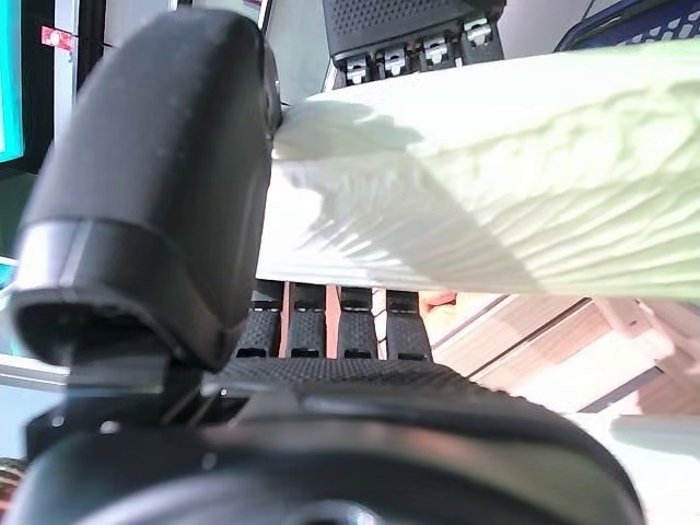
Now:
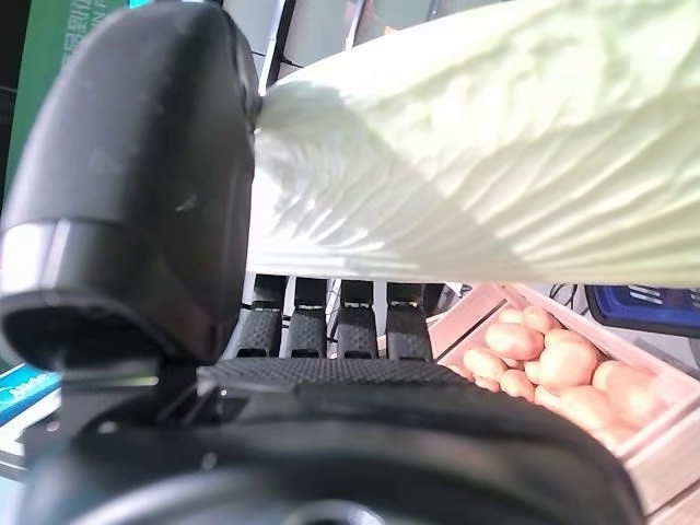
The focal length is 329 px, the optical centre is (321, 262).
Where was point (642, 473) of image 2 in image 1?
[517, 311]
